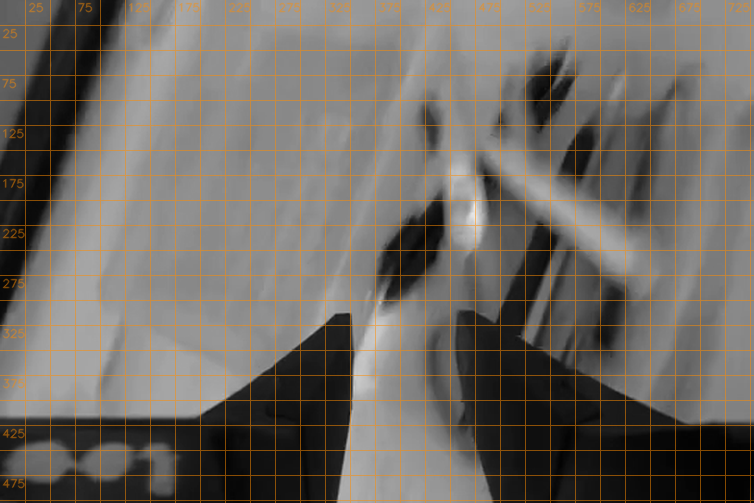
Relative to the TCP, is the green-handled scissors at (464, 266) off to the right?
Yes
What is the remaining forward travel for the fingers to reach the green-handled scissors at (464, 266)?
8.7 cm
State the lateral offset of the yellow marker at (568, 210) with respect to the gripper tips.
Right 6.7 cm
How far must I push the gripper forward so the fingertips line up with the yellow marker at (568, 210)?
7.4 cm
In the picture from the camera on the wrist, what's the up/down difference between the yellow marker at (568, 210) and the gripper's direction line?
Up 1.3 cm
